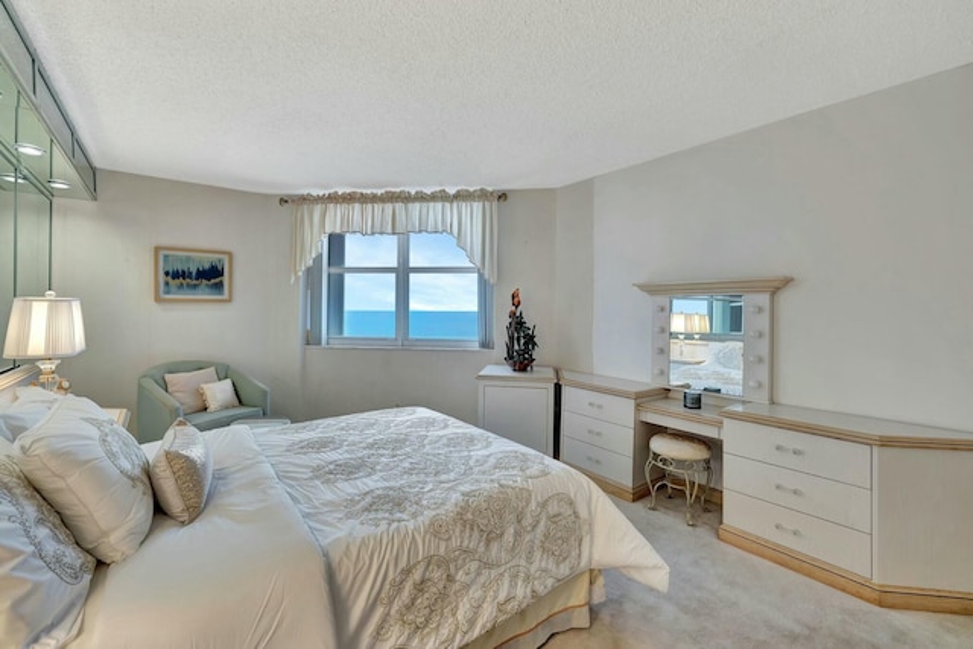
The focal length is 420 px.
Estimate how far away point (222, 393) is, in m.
3.42
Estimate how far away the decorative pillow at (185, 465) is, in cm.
135.1
